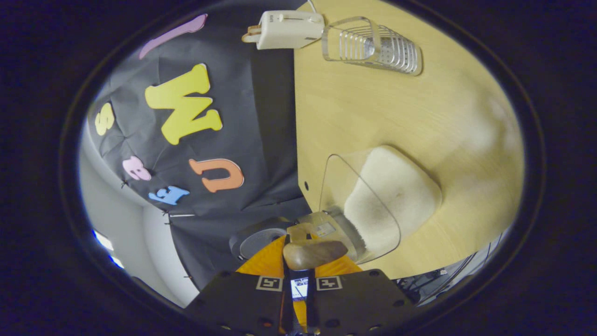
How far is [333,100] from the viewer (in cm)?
36.6

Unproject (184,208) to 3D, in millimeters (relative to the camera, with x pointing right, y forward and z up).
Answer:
(-810, 874, -217)

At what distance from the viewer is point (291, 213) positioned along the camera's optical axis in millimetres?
1063

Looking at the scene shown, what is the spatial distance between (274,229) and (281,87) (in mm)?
608

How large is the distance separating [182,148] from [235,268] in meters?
1.14

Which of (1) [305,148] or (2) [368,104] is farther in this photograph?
(1) [305,148]

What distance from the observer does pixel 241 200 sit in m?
0.95

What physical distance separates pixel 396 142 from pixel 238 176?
0.78 meters

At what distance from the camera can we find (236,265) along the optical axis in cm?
104.2

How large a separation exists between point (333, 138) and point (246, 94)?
0.39m

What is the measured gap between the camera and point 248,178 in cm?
86.1

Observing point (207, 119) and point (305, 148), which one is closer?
point (207, 119)

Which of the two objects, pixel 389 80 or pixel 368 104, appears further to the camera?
pixel 368 104

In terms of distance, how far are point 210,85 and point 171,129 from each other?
0.891 feet

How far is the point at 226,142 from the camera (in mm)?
636

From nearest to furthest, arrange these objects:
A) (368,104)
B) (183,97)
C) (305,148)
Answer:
(368,104) < (183,97) < (305,148)

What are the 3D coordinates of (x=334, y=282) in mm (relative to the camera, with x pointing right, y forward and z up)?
(20, 62, -60)

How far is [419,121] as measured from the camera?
0.18 meters

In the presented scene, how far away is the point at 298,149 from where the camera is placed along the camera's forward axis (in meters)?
0.77

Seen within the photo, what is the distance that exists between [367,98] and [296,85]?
1.219 feet

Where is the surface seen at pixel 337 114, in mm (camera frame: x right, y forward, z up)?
(115, 378, 211)

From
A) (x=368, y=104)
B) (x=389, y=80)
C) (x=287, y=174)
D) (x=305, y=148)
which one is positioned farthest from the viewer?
(x=287, y=174)

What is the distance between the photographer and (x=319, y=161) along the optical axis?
588 mm
